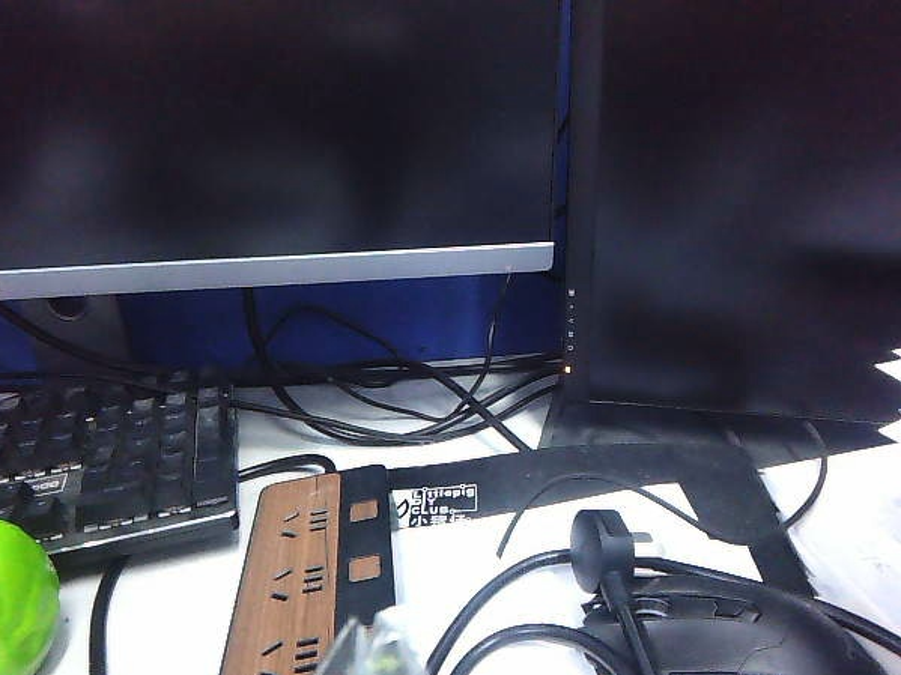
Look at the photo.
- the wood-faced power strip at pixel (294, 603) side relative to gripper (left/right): left
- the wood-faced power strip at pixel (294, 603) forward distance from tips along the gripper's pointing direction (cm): 13.1
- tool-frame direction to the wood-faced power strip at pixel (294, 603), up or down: down
